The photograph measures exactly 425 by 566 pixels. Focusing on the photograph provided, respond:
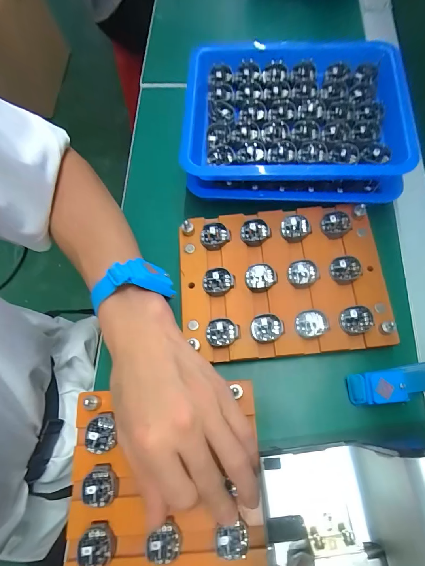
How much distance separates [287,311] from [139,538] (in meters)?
0.21

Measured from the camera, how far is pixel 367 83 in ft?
1.09

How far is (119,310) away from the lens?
23.2 cm

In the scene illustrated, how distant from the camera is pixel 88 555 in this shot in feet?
0.61

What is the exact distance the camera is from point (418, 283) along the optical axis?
289 mm

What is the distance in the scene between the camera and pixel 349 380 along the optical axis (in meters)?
0.23

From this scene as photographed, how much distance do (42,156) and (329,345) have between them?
0.952 feet

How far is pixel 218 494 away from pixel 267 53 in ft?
1.36

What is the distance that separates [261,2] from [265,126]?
0.54 metres

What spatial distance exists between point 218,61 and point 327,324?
0.30m

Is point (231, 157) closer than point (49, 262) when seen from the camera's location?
Yes

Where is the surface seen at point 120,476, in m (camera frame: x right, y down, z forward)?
(-0.072, 0.154, 0.214)

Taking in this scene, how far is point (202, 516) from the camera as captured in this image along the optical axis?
0.19 m

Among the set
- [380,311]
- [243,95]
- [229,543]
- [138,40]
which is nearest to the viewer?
[229,543]

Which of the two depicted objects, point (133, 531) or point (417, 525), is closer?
point (417, 525)

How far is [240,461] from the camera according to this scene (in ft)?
0.53

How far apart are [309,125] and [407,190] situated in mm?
114

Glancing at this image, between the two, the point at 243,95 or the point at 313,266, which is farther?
the point at 243,95

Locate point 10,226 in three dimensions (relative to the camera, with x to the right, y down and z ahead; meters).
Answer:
(-0.170, -0.042, 0.279)

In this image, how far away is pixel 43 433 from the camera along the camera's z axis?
1.164 ft

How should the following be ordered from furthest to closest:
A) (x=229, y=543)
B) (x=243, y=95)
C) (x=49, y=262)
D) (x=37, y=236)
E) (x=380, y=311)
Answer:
1. (x=49, y=262)
2. (x=243, y=95)
3. (x=37, y=236)
4. (x=380, y=311)
5. (x=229, y=543)

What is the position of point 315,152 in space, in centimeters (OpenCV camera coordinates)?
(10.1, -11.9, 29.8)

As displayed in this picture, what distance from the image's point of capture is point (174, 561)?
18.2 cm
